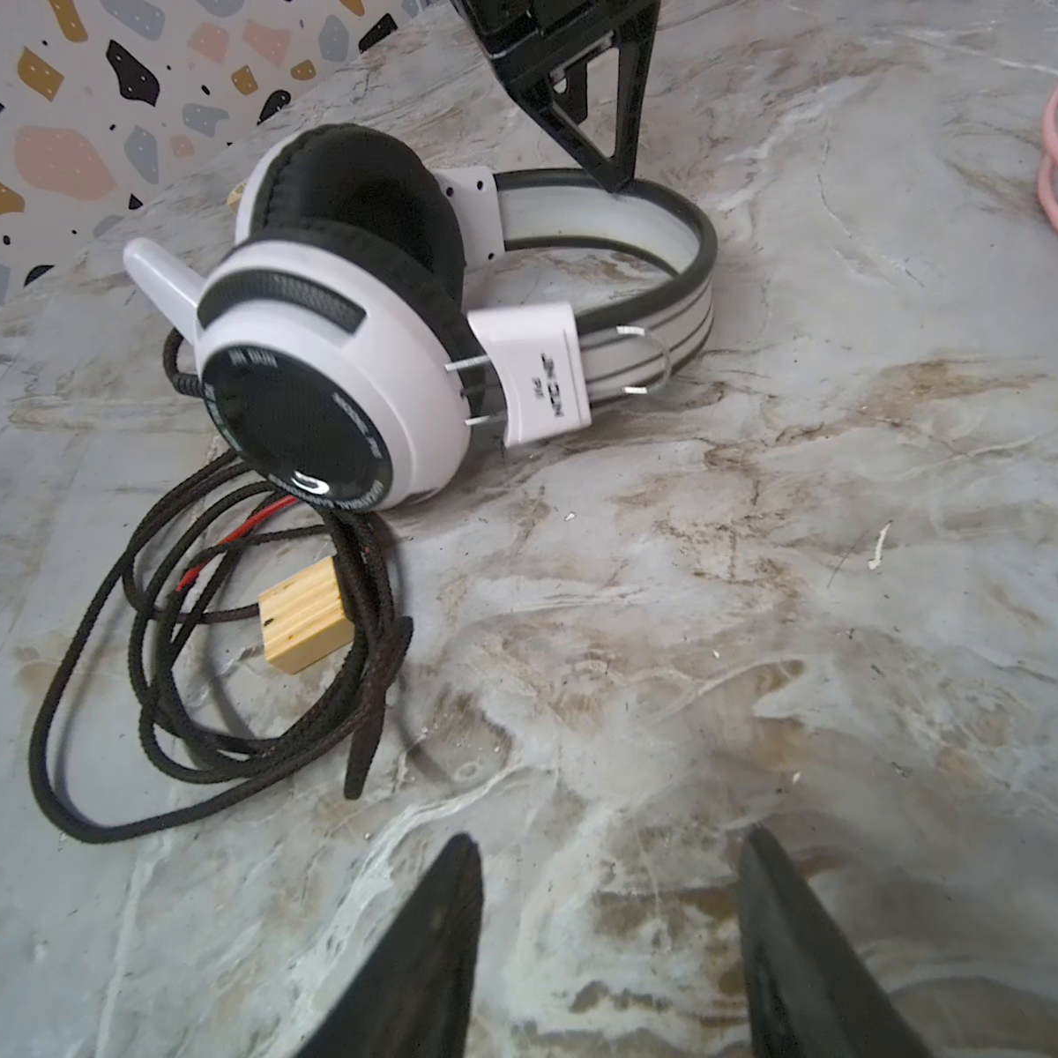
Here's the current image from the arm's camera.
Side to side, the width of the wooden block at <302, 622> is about 3 cm.
